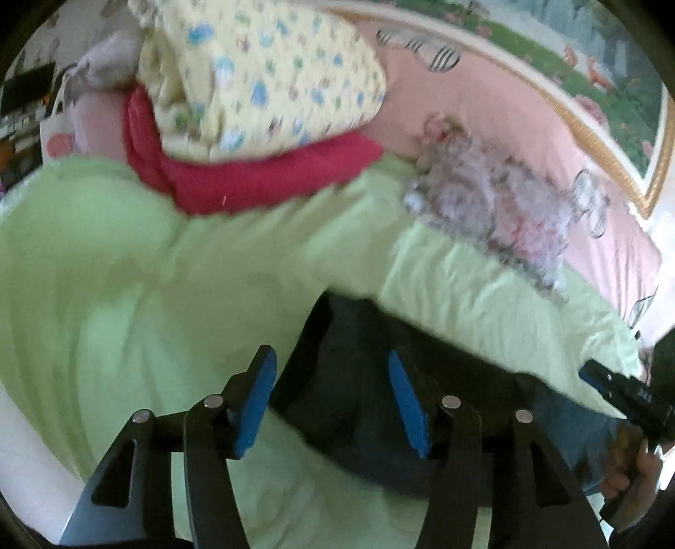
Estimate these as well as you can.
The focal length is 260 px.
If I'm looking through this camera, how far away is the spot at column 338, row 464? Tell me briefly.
13.9 cm or so.
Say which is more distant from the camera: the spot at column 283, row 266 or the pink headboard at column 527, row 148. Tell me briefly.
Farther: the pink headboard at column 527, row 148
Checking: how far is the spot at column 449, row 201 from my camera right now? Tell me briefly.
Roughly 47.0 cm from the viewpoint.
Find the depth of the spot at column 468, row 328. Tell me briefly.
28.6 cm.
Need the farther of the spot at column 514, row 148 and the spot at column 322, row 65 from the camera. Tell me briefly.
That would be the spot at column 514, row 148.
